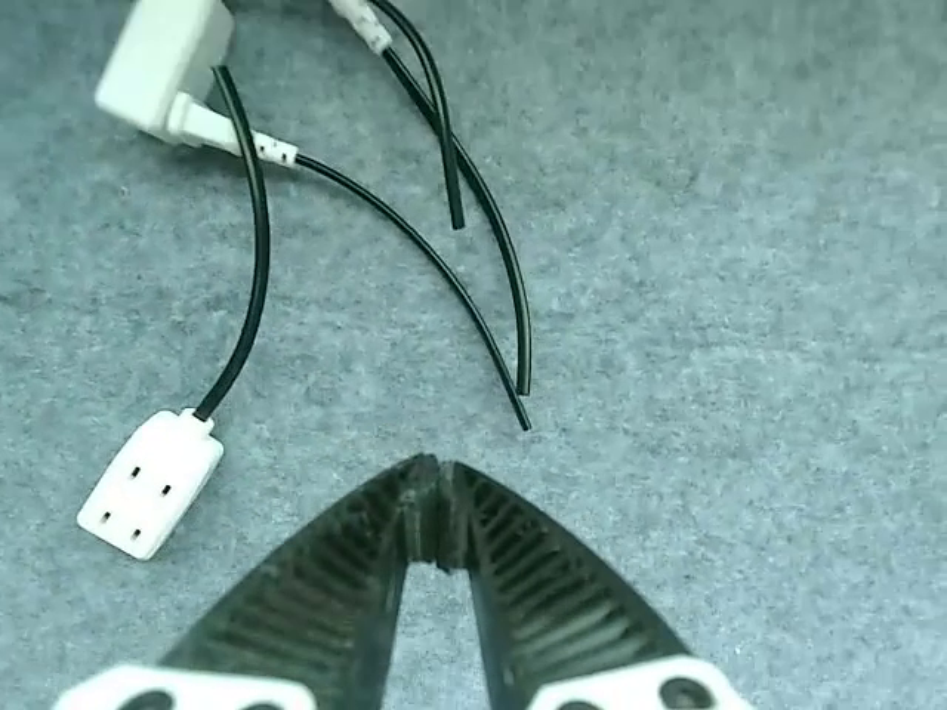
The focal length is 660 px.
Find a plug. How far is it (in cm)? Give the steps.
Location: (163, 466)
Opposite edges: (108, 544), (195, 419)
Size in the image = √((195 − 108)² + (544 − 419)²) = 152 px
Physical size ≈ 5.5 cm
Depth = focal length × physical size / size in the image = 660 × 5.5 / 152 = 23.9 cm
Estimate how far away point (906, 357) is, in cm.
24.8
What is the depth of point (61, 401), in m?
0.25
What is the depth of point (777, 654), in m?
0.27
